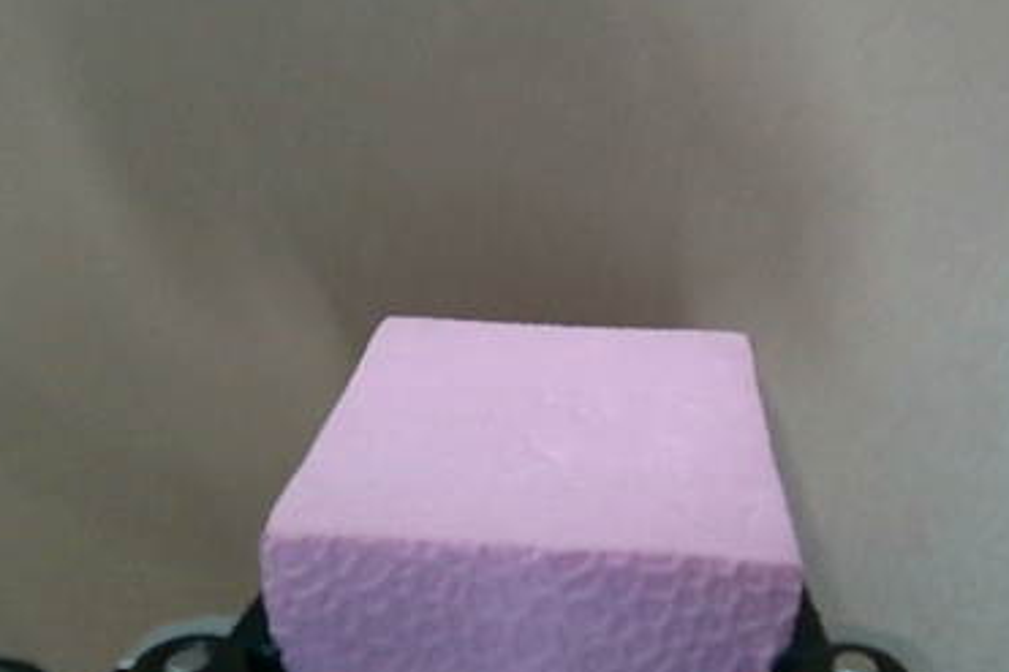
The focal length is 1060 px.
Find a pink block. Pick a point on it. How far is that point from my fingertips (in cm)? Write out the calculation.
Where the fingertips would meet: at (548, 600), depth ≈ 16.4 cm
Pink block: at (531, 556), depth ≈ 11.7 cm
Forward = object depth − fingertip depth = 11.7 − 16.4 = -4.7 cm
Right of the fingertips ≈ 0.1 cm
Down from the fingertips ≈ -2.3 cm
Distance = √(forward² + right² + down²) = √((-4.7)² + 0.1² + (-2.3)²) = 5.2 cm
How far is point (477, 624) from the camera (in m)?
0.119
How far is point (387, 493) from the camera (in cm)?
12.6
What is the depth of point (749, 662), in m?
0.120
